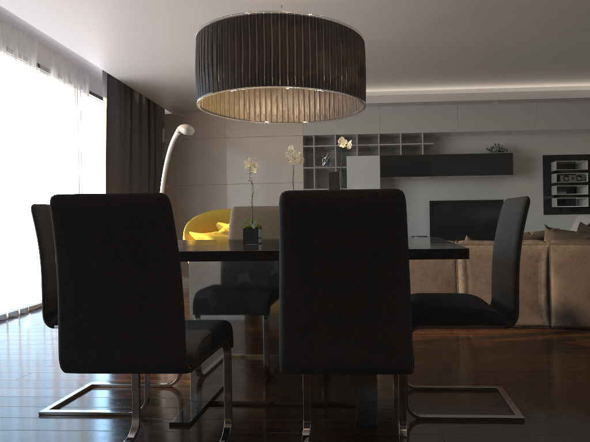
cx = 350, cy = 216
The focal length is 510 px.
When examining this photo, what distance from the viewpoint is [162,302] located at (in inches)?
61.0

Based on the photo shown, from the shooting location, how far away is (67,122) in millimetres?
5657

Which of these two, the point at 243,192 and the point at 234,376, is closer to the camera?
the point at 234,376

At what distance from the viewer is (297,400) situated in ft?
7.84

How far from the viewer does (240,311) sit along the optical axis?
2406mm

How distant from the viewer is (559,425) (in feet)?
6.94

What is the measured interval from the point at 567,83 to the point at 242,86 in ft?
20.3

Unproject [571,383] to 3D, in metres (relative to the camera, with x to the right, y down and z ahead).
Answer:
(1.15, 0.87, 2.64)

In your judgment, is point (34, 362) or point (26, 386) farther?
point (34, 362)

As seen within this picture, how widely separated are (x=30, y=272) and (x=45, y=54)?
225 centimetres

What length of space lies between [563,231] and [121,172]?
16.5 ft

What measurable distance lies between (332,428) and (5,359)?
7.93 ft

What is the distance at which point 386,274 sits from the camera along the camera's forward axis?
59.2 inches

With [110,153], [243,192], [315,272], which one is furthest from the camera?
[243,192]

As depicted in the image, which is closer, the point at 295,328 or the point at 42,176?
the point at 295,328

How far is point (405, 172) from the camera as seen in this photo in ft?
24.3

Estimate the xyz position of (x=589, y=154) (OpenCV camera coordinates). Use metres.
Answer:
(3.59, -0.93, 7.63)

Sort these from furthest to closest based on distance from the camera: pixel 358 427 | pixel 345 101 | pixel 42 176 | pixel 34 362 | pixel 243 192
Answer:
1. pixel 243 192
2. pixel 42 176
3. pixel 34 362
4. pixel 345 101
5. pixel 358 427

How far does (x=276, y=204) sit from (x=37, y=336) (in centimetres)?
401

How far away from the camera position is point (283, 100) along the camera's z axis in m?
2.31

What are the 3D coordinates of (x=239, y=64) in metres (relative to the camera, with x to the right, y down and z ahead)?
(-0.45, -0.62, 2.06)

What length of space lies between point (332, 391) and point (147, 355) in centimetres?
106

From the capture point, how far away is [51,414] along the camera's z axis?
2.30 metres
